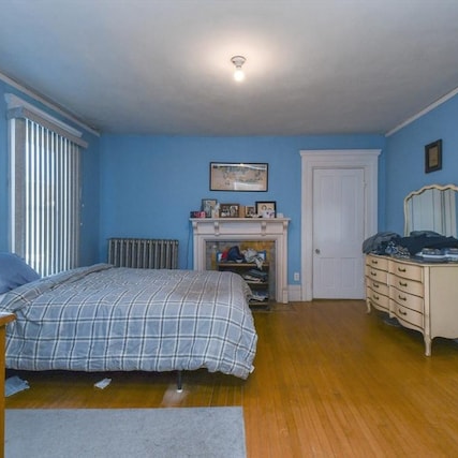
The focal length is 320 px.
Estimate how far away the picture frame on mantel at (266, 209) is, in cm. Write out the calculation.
Edges: (255, 209), (276, 209)
Actual size ≈ 30.8 cm
Size in the image = 276 − 255 = 21 px
Depth = focal length × actual size / size in the image = 320 × 30.8 / 21 = 469.3 cm
